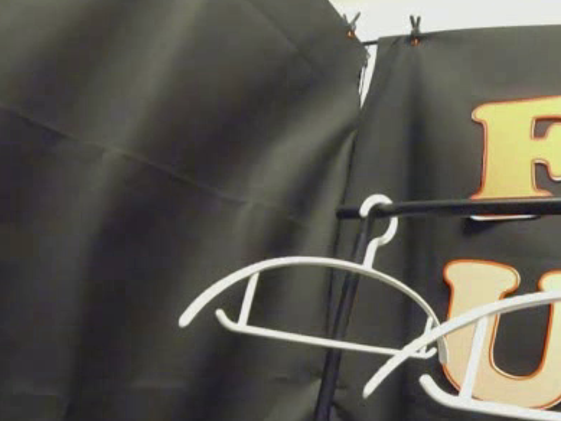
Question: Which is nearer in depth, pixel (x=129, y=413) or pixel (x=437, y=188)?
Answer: pixel (x=129, y=413)

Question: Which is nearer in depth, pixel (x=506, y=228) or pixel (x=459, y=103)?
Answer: pixel (x=506, y=228)

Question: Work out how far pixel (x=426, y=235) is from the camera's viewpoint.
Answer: 90.3 cm

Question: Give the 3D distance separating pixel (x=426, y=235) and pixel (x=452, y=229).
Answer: 5.9 cm

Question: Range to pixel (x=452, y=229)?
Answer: 86.5 cm

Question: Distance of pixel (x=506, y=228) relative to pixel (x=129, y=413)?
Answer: 75.8 cm

